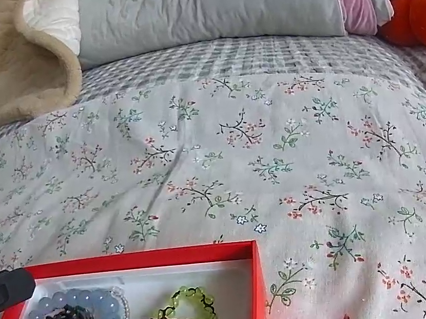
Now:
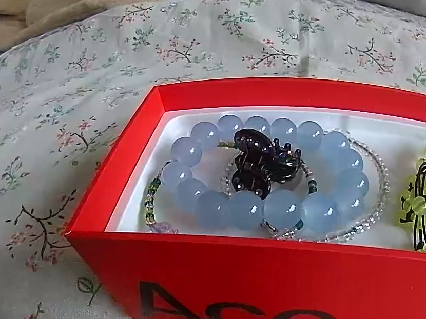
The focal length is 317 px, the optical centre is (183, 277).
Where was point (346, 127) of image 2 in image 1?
[124, 284]
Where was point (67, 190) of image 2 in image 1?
hidden
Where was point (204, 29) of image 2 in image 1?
[104, 133]
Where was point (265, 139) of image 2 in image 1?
out of view
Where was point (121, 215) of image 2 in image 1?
out of view
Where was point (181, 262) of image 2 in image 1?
out of view
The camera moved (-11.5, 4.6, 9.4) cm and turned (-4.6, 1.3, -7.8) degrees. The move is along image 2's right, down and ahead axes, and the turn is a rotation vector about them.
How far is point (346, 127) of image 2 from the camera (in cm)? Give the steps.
Match in image 1: (124, 284)
Lens distortion: too large to triangulate
Depth by eye ≈ 11.1 cm
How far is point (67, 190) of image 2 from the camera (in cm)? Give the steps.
Match in image 1: hidden, so can't triangulate
Depth by eye ≈ 17.7 cm
